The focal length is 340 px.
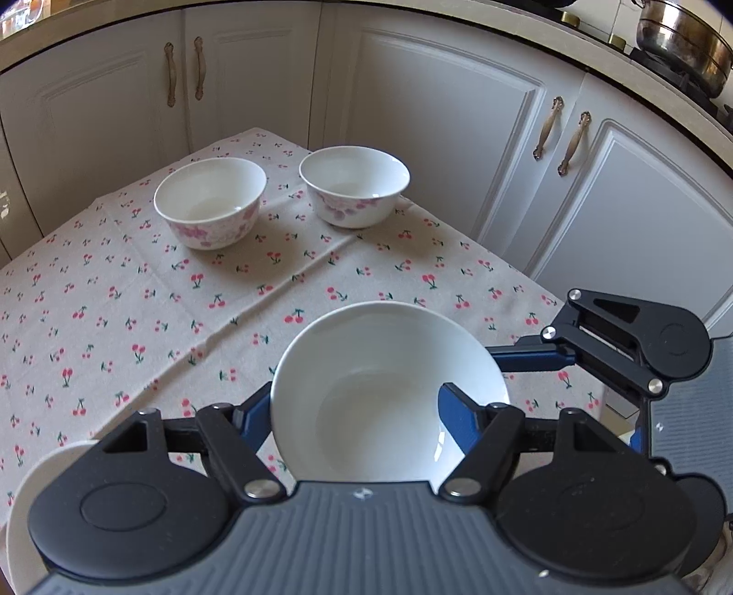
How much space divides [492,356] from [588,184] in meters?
0.564

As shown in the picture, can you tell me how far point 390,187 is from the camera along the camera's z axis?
1.121 feet

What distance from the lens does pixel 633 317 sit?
129mm

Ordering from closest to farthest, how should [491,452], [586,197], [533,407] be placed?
[491,452] < [533,407] < [586,197]

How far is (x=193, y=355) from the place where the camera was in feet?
0.740

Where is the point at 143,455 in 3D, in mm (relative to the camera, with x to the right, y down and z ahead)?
(-51, 34, 62)

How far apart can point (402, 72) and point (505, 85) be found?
0.234 m

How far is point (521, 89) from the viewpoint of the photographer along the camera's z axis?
493 millimetres

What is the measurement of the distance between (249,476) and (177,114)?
735 millimetres

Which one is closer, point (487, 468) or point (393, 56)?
point (487, 468)

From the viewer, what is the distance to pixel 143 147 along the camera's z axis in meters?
0.522

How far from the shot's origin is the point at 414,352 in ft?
0.537

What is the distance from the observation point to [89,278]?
0.256 meters

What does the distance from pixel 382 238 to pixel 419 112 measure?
0.502m

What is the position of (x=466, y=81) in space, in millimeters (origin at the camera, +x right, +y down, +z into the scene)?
(207, -451, 550)

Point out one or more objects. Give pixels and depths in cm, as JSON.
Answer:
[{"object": "cherry-print tablecloth", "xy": [138, 321], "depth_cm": 23.9}, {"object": "wide white bowl", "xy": [380, 412], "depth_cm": 15.8}]

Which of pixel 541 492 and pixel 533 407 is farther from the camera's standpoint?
pixel 533 407

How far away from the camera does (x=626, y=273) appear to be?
0.538 meters
